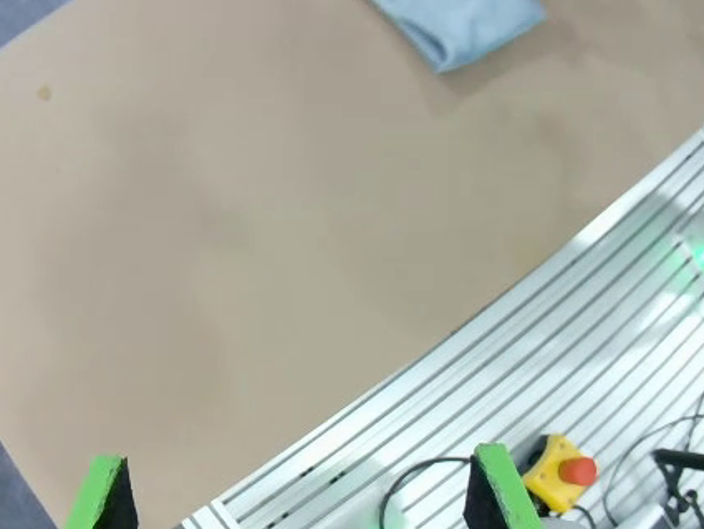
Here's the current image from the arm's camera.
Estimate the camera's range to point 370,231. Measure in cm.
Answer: Around 64.9 centimetres.
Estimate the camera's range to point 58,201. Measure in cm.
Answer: Around 61.3 centimetres.
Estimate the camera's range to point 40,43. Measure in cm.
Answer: Around 64.1 centimetres.
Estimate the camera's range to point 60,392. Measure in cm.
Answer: Around 58.1 centimetres.
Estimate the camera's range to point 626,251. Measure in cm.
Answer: Around 83.4 centimetres.
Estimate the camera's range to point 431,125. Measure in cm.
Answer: Around 67.8 centimetres.
